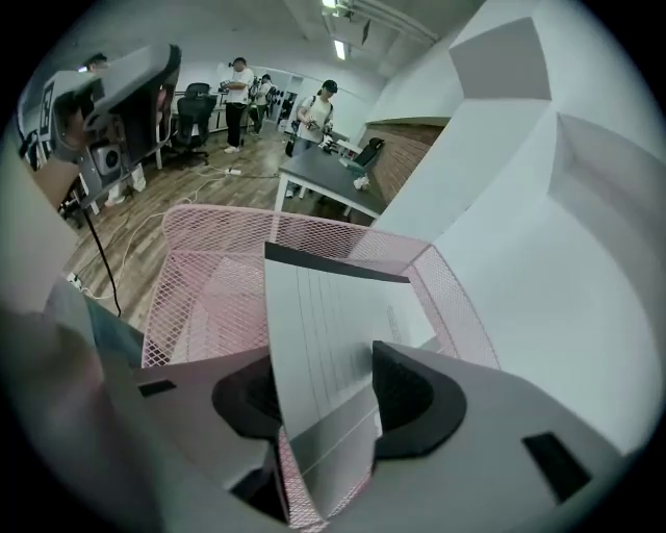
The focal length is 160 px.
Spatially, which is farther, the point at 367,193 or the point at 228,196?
the point at 228,196

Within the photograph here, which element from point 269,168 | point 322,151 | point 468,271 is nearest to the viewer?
point 468,271

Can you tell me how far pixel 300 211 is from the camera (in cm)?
198.7

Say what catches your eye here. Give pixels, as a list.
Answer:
- notebook (328, 312)
- desk organizer (198, 292)

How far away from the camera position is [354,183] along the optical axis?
3.655 feet

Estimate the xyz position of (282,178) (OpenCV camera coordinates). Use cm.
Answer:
(-33.8, -56.0, 90.9)

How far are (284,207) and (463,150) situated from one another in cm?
192.6

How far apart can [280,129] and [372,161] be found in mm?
5104

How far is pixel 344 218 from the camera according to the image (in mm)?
2328

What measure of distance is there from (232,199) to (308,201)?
1.052 m

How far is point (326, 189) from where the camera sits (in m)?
0.930

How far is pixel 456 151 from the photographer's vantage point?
357 mm

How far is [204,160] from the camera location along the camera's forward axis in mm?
1708

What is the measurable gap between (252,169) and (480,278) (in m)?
3.057

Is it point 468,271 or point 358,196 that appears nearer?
point 468,271

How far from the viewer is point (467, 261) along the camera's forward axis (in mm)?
398

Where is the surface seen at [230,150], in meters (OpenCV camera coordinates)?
(-1.961, -2.161, 2.233)

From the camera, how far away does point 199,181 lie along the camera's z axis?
1506 millimetres
